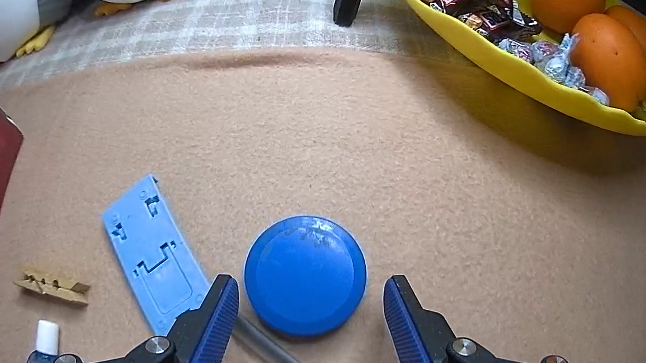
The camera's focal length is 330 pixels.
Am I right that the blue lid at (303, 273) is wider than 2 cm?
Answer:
Yes
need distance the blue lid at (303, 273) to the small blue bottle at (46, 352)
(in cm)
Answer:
Estimated: 14.4 cm.
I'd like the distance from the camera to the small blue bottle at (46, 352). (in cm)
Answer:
The camera is 11.5 cm from the small blue bottle at (46, 352).
